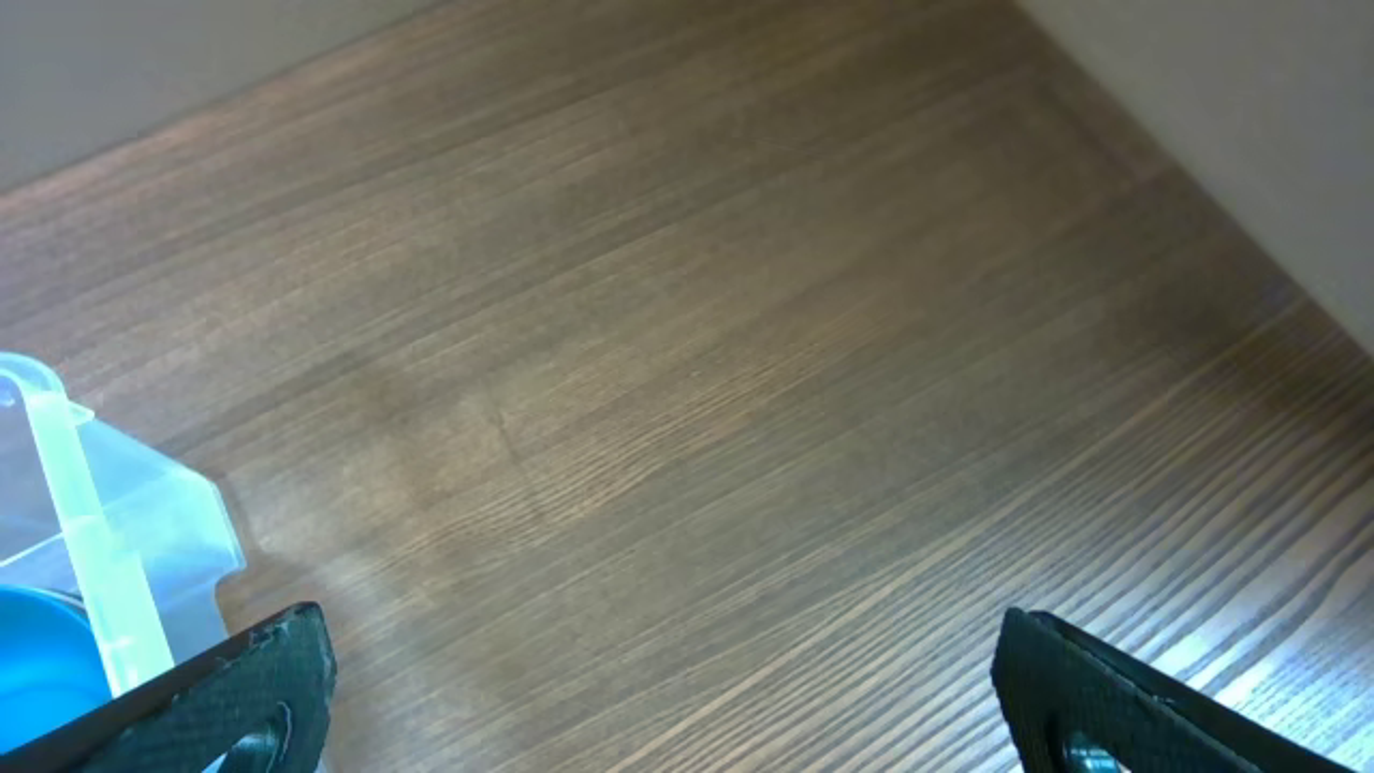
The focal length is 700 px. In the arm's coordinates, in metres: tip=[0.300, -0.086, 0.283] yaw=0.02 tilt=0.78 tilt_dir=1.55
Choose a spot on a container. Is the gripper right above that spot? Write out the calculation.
Container: at (117, 529)
Where the gripper would land: (660, 637)
Gap right in the picture ≈ -0.214 m
Gap up in the picture ≈ 0.037 m
Picture right, in the arm's axes = (cos(yaw), sin(yaw)) = (cos(0.02), sin(0.02)) = (1.000, 0.020)
Picture up, in the arm's axes = (-sin(yaw), cos(yaw)) = (-0.020, 1.000)
Move = gap right × picture right + gap up × picture up = -0.214 × (1.000, 0.020) + 0.037 × (-0.020, 1.000) = (-0.215, 0.033) m
Target = tip + move = (0.300, -0.086) + (-0.215, 0.033) = (0.085, -0.053) m
Distance to move = √((-0.215)² + 0.033²) = 0.218 m
Lined up (within 0.02 m)? 0.218 ≥ 0.02, so no
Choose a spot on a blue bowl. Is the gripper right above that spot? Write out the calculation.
Blue bowl: at (54, 686)
Where the gripper would land: (660, 637)
Gap right in the picture ≈ -0.284 m
Gap up in the picture ≈ -0.024 m
Picture right, in the arm's axes = (cos(yaw), sin(yaw)) = (cos(0.02), sin(0.02)) = (1.000, 0.020)
Picture up, in the arm's axes = (-sin(yaw), cos(yaw)) = (-0.020, 1.000)
Move = gap right × picture right + gap up × picture up = -0.284 × (1.000, 0.020) + (-0.024) × (-0.020, 1.000) = (-0.284, -0.030) m
Target = tip + move = (0.300, -0.086) + (-0.284, -0.030) = (0.016, -0.116) m
Distance to move = √((-0.284)² + (-0.030)²) = 0.286 m
Lined up (within 0.02 m)? 0.286 ≥ 0.02, so no
